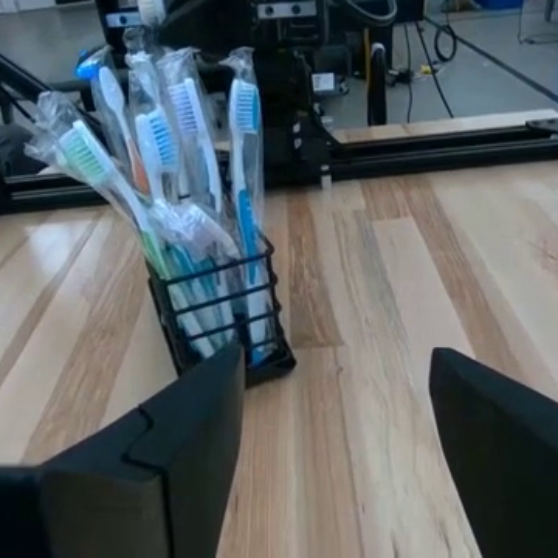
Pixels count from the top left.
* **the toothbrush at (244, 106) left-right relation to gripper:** left
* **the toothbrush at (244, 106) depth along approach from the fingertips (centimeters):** 21.7
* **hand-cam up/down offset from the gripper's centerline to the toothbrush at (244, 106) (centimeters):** up 4.8
